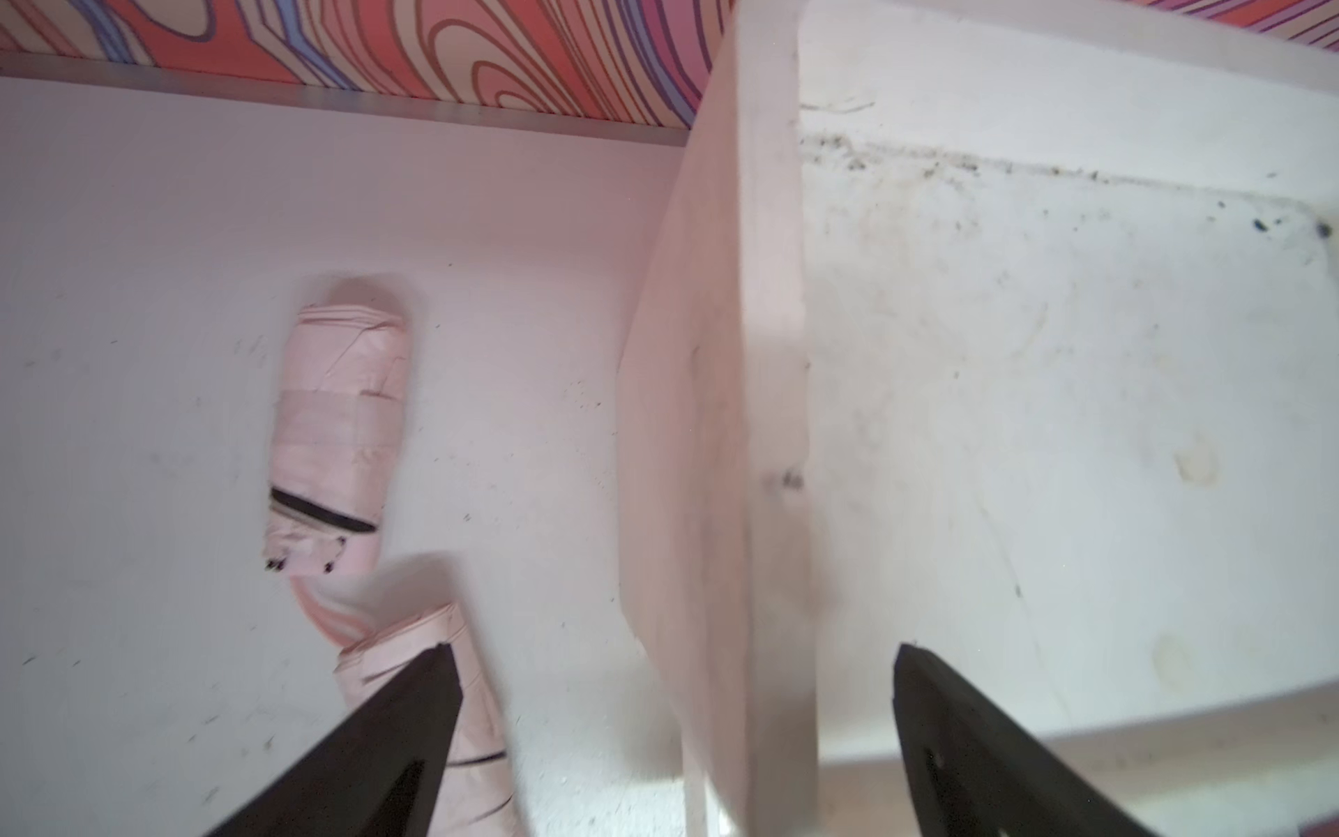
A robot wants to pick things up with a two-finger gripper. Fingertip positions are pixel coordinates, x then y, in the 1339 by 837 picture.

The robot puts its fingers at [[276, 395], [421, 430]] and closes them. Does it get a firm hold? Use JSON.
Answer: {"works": true}

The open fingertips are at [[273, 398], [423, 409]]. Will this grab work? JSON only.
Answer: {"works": true}

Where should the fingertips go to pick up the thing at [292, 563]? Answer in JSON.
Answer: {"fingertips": [[266, 448], [421, 451]]}

